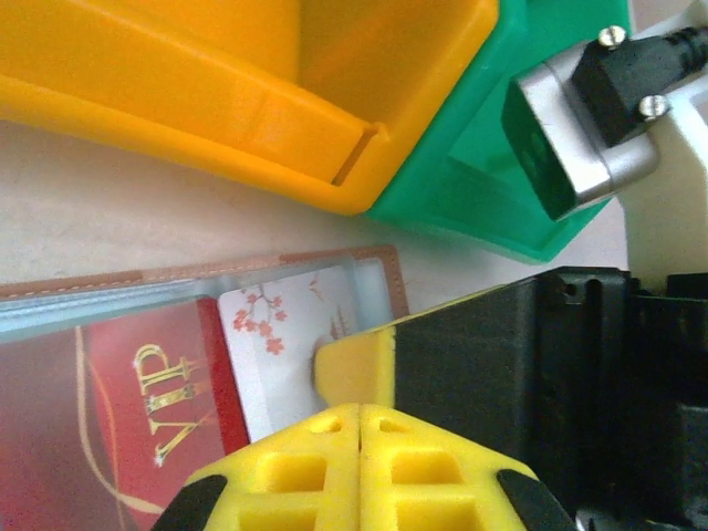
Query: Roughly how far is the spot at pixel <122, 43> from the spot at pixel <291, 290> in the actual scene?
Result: 8.4 centimetres
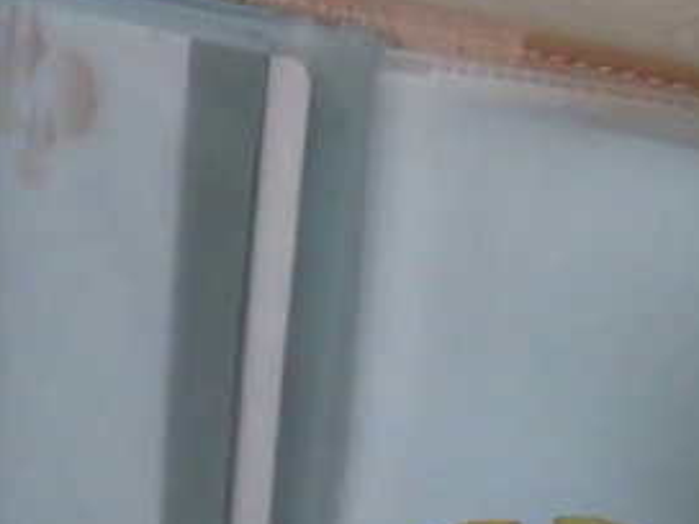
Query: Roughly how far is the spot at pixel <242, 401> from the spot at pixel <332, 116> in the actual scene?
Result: 4.2 centimetres
